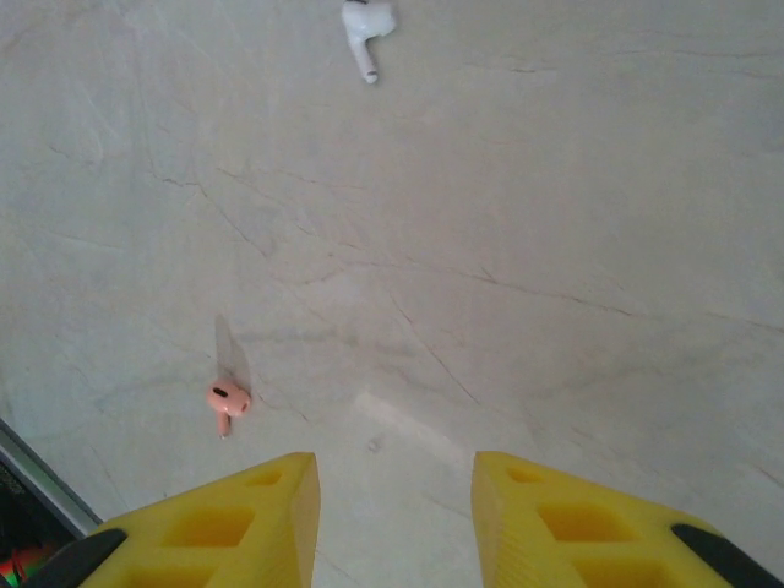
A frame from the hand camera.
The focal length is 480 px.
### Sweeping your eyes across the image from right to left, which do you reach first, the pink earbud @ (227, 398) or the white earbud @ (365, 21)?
the white earbud

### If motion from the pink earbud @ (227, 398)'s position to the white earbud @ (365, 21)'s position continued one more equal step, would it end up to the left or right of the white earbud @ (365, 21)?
right

